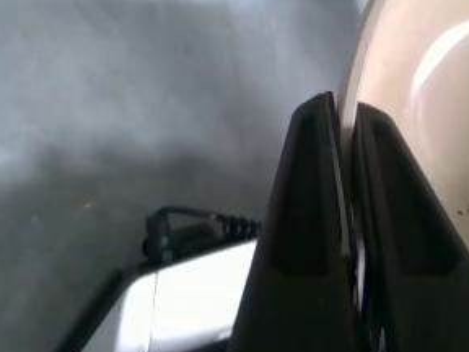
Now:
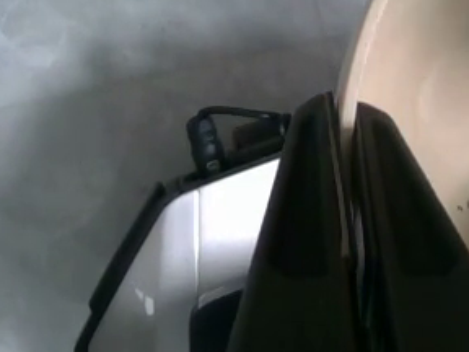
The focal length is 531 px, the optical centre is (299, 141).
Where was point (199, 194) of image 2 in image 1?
[156, 277]
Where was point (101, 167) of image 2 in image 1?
[36, 261]
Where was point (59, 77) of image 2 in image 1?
[10, 175]
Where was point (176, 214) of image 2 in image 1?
[135, 294]
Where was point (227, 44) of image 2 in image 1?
[165, 158]
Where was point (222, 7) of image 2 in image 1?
[165, 126]
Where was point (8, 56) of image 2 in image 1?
out of view
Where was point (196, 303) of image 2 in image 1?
out of view
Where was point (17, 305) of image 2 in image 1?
out of view
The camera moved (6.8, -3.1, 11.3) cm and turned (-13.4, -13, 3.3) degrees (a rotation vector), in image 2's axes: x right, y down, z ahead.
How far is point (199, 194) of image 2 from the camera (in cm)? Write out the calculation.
Same point in image 1: (156, 277)
Lens distortion: small
Without the rotation = (156, 277) rotated by (13.4, 13, -3.3) degrees = (287, 151)
Parallax in x = 287 − 199 = 88 px
Pixels from centre = 287 − 299 = -12 px
Depth = (focal length × move right − pixels from centre × move ahead) ÷ parallax = (531 × 6.8 − (-12) × 11.3) ÷ 88 = (3610.8 − (-135.6)) ÷ 88 = 3746.4 ÷ 88 = 42.6 cm
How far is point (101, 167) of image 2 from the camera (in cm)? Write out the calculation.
Same point in image 1: (36, 261)
Lens distortion: small
Without the rotation = (36, 261) rotated by (13.4, 13, -3.3) degrees = (181, 140)
Parallax in x = 181 − 101 = 80 px
Pixels from centre = 181 − 299 = -118 px
Depth = (focal length × move right − pixels from centre × move ahead) ÷ parallax = (531 × 6.8 − (-118) × 11.3) ÷ 80 = (3610.8 − (-1333.4)) ÷ 80 = 4944.2 ÷ 80 = 61.8 cm
